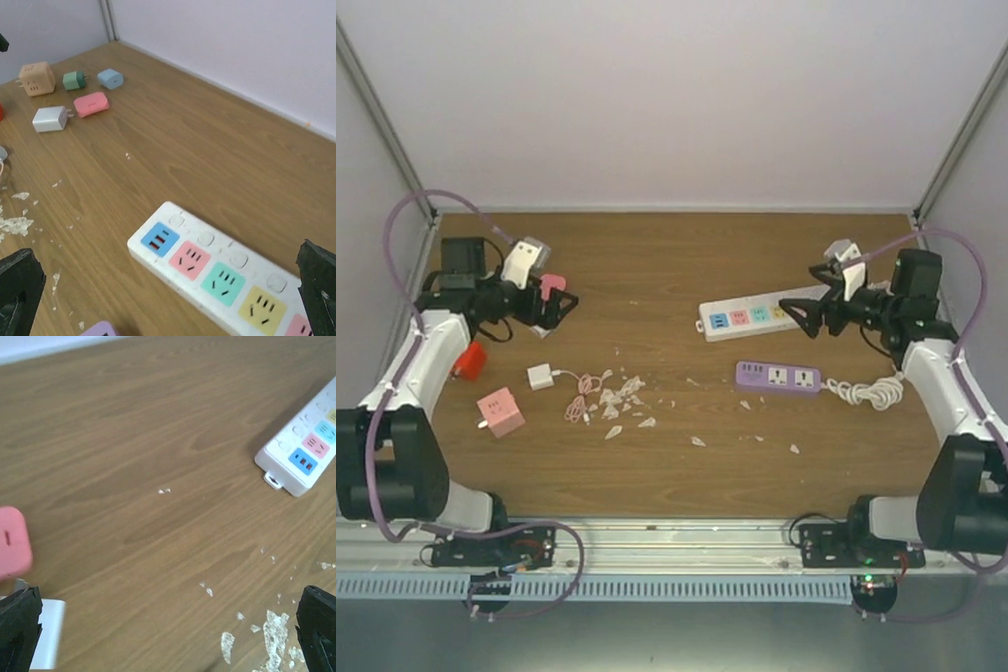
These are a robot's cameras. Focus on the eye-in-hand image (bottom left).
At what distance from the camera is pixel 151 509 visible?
1.020 feet

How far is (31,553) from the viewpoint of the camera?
0.822 ft

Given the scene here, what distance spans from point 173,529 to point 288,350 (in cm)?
46.2

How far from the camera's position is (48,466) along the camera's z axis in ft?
1.003

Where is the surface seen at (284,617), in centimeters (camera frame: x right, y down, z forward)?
(12.5, 12.0, 29.0)

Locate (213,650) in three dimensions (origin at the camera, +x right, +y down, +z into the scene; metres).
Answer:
(0.044, 0.140, 0.259)

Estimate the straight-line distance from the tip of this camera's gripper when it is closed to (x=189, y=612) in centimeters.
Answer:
19.1

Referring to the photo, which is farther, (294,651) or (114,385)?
(114,385)

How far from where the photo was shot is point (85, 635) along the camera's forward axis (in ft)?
0.787

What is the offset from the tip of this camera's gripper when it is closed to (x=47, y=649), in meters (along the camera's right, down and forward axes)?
(-0.092, 0.076, 0.111)

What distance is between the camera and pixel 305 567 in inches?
12.74

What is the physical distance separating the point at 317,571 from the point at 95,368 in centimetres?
39.8

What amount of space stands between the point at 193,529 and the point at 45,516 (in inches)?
6.26

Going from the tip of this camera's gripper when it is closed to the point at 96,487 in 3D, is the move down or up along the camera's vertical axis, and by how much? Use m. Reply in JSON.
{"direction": "up", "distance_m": 0.054}

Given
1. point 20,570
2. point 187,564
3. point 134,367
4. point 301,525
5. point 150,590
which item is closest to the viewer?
point 20,570

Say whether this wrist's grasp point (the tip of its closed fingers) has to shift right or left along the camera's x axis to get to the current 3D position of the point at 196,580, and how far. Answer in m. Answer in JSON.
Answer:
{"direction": "right", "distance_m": 0.030}

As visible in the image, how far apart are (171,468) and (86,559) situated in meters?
0.150

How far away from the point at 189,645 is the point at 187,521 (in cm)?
12.7

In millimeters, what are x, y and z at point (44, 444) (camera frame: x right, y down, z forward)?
(-143, -69, 316)

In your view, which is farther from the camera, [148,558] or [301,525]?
[301,525]

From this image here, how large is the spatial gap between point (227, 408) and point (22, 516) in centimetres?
31.7

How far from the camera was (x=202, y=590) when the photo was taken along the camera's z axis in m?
0.283

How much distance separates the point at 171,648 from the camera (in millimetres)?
251

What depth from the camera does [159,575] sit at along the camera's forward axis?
0.280 m

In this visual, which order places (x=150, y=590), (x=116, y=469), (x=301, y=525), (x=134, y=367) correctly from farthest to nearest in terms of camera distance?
(x=134, y=367), (x=301, y=525), (x=116, y=469), (x=150, y=590)

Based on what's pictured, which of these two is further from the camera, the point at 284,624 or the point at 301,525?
the point at 301,525

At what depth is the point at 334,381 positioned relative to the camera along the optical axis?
1.523 feet
